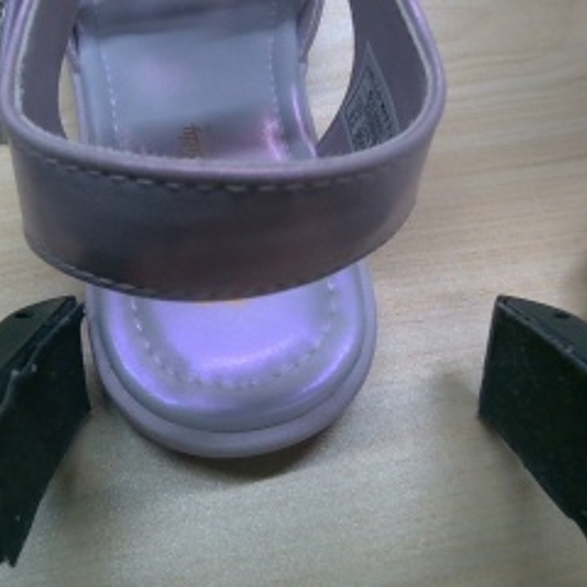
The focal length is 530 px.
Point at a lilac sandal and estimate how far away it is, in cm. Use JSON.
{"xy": [216, 214], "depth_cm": 5.2}
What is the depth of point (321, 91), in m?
0.148
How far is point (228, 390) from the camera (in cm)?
9.2
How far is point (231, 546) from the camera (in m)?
0.090
